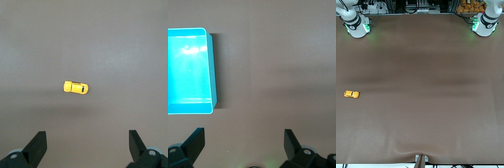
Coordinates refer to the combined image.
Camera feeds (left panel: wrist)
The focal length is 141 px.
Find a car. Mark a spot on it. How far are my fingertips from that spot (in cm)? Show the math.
Where the fingertips would meet: at (88, 132), depth ~ 16.4 cm
Car: at (75, 88), depth ~ 58.5 cm
Ahead = object depth - fingertip depth = 58.5 - 16.4 = 42.1 cm
Right of the fingertips ~ -8.0 cm
Down from the fingertips ~ -3.1 cm
Total distance = sqrt(ahead**2 + right**2 + down**2) = sqrt(42.1**2 + (-8.0)**2 + (-3.1)**2) = 43.0 cm
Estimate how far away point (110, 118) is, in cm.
63.2
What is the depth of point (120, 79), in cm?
62.2
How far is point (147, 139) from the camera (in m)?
0.641
